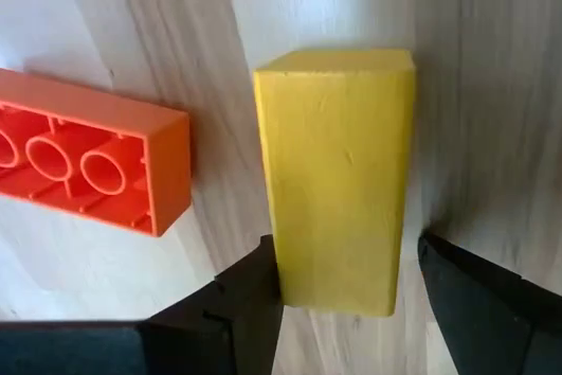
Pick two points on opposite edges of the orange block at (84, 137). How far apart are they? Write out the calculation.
Real size ~ 3.6 cm
Edges: (65, 212), (97, 90)
Size in pixels = sqrt((97 - 65)**2 + (212 - 90)**2) = 126 px
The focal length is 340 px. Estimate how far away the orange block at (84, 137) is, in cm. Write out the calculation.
Distance from the camera = focal length * real size / size in pixels = 340 * 3.6 / 126 = 9.7 cm
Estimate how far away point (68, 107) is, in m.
0.089
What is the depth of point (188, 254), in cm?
12.8
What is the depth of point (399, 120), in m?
0.066
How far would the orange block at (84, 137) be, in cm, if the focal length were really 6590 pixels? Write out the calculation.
Distance from the camera = focal length * real size / size in pixels = 6590 * 3.6 / 126 = 188.3 cm
